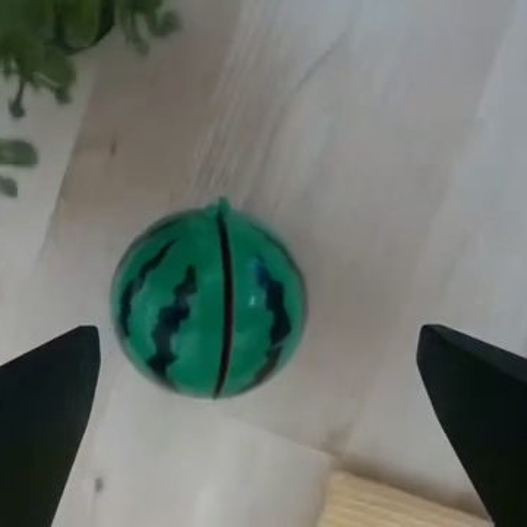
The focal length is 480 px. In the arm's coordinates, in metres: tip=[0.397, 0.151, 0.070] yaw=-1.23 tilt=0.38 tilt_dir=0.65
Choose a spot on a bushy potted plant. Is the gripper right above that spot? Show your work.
Bushy potted plant: pixel (19, 50)
Going straight down, the gripper lands at: (266, 337)
Error right in the image ~ -0.042 m
Error up in the image ~ 0.057 m
Image right, in the arm's axes = (cos(yaw), sin(yaw)) = (cos(-1.23), sin(-1.23)) = (0.334, -0.942)
Image up, in the arm's axes = (-sin(yaw), cos(yaw)) = (0.942, 0.334)
Move = error right * image right + error up * image up = -0.042 * (0.334, -0.942) + 0.057 * (0.942, 0.334) = (0.040, 0.059) m
Target = tip + move = (0.397, 0.151) + (0.040, 0.059) = (0.437, 0.210) m
Distance to move = sqrt(0.040**2 + 0.059**2) = 0.071 m
Lined up (within 0.02 m)? 0.071 >= 0.02, so no
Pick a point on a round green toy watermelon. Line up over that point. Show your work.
Round green toy watermelon: pixel (208, 284)
Going straight down, the gripper lands at: (266, 337)
Error right in the image ~ -0.016 m
Error up in the image ~ 0.015 m
Image right, in the arm's axes = (cos(yaw), sin(yaw)) = (cos(-1.23), sin(-1.23)) = (0.334, -0.942)
Image up, in the arm's axes = (-sin(yaw), cos(yaw)) = (0.942, 0.334)
Move = error right * image right + error up * image up = -0.016 * (0.334, -0.942) + 0.015 * (0.942, 0.334) = (0.009, 0.020) m
Target = tip + move = (0.397, 0.151) + (0.009, 0.020) = (0.406, 0.171) m
Distance to move = sqrt(0.009**2 + 0.020**2) = 0.022 m
Lined up already (within 0.02 m)? 0.022 >= 0.02, so no
